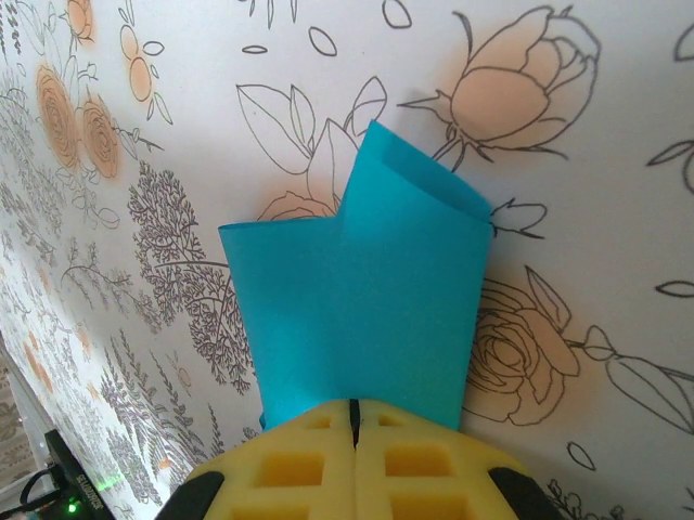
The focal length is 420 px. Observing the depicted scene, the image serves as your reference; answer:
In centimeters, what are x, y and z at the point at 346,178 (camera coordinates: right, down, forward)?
(-0.1, -1.5, 7.8)

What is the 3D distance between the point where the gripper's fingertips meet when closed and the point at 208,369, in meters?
0.069

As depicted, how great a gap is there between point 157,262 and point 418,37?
0.384ft

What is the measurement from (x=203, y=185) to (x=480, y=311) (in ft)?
0.260

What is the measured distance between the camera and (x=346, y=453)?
0.067 m

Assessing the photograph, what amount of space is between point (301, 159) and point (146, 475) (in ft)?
0.763

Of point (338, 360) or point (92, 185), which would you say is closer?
point (338, 360)

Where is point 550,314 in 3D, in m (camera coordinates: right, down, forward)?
(0.029, 0.008, 0.060)

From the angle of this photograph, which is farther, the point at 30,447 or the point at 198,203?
the point at 30,447

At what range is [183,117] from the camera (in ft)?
0.356

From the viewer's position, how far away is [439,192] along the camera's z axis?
65 mm

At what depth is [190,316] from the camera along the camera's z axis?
139 millimetres

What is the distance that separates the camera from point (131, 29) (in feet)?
0.372

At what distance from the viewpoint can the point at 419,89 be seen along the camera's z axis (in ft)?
0.210

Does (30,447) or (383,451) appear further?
(30,447)

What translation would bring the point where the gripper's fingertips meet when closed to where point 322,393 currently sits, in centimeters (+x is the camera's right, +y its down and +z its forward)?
(-0.7, -0.6, 0.2)

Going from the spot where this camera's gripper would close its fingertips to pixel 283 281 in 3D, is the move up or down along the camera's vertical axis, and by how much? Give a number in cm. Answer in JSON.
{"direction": "up", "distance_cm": 3.1}

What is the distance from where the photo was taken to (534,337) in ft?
0.207

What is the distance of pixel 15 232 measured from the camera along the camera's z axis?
0.935ft

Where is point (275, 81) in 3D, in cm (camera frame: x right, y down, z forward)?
(-1.5, -3.5, 8.3)

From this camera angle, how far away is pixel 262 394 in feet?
0.369

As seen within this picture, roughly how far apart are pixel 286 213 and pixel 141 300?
102 mm

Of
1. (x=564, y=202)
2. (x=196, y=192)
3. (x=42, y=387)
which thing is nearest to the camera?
(x=564, y=202)

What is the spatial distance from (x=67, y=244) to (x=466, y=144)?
0.218 meters

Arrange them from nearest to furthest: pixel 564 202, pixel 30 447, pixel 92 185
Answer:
pixel 564 202 → pixel 92 185 → pixel 30 447

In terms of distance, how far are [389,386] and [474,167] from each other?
1.75 inches

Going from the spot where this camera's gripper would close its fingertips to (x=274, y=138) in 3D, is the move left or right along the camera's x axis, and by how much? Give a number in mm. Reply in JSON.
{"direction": "left", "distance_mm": 17}
